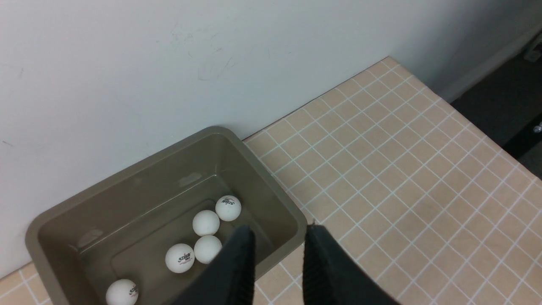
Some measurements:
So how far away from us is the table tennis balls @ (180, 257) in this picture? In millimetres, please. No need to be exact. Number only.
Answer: 529
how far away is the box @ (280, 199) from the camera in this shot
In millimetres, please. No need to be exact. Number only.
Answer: 537
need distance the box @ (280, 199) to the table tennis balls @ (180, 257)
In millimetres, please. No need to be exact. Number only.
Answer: 159
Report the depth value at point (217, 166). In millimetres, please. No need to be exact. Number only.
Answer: 632
